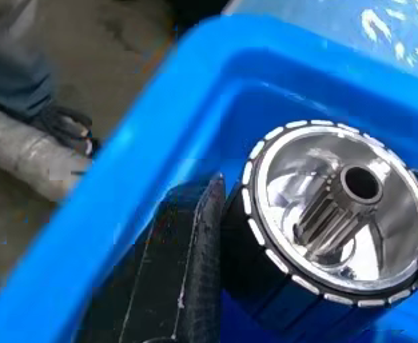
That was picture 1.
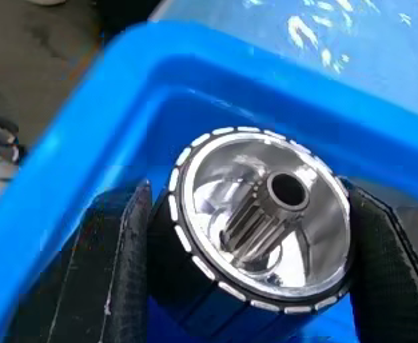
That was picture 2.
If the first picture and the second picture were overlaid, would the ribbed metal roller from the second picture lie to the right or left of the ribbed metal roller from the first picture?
left

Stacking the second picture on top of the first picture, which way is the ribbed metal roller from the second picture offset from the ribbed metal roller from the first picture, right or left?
left

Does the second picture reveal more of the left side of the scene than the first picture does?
no

